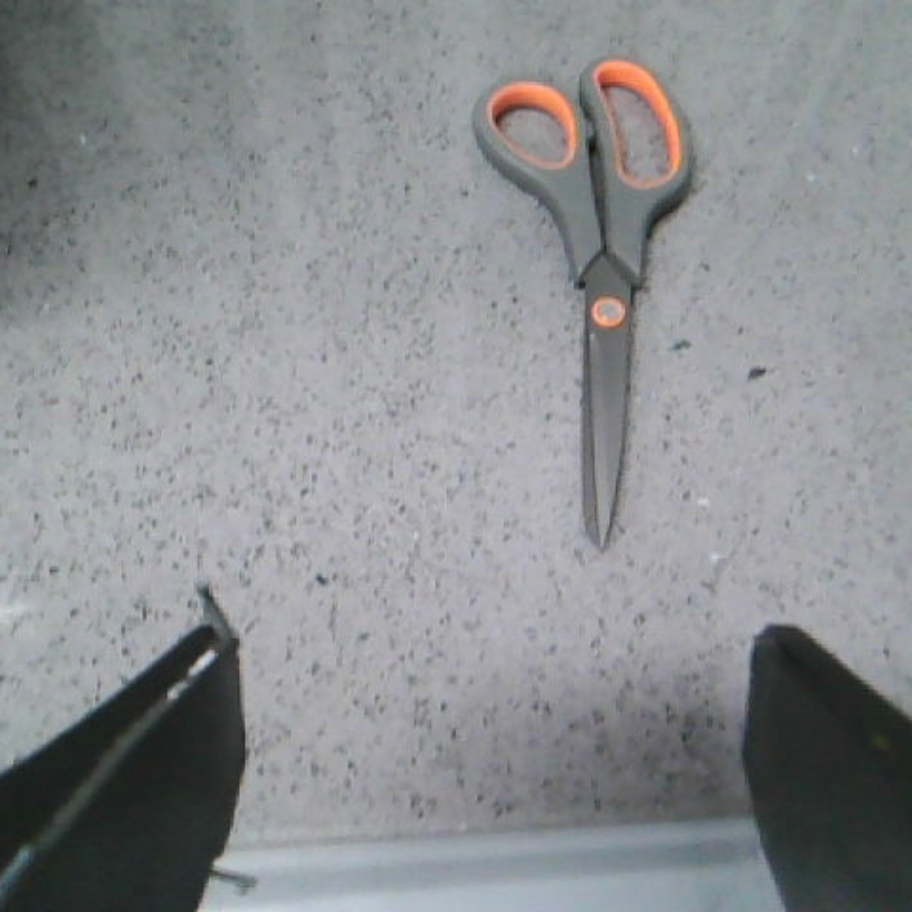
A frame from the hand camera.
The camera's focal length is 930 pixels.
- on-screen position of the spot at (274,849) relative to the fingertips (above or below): below
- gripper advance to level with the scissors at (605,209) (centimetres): 23
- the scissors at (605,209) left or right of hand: right
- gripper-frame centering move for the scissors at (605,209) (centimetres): right 4; up 3
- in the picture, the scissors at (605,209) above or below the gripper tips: above
